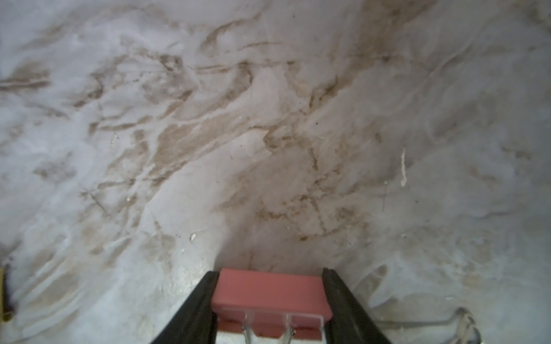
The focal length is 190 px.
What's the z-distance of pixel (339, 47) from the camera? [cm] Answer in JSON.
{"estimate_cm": 9.4}
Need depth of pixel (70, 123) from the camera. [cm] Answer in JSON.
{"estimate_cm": 9.4}
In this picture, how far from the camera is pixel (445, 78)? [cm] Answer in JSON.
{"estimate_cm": 9.5}
